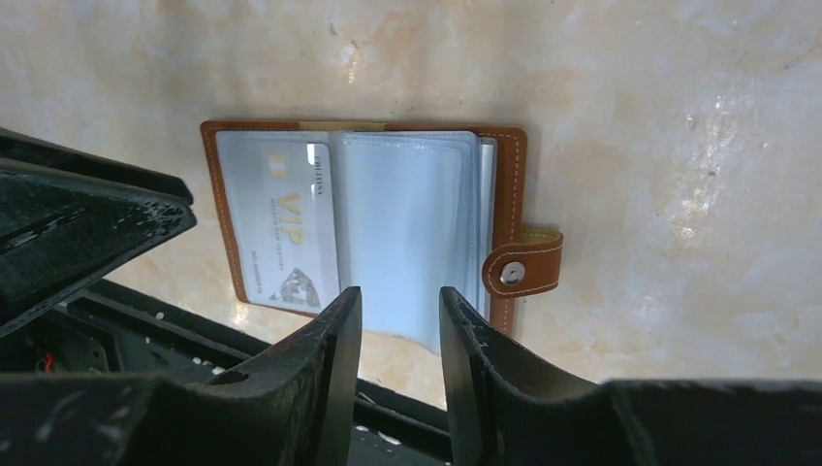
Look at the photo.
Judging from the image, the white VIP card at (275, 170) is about 93 millimetres long.
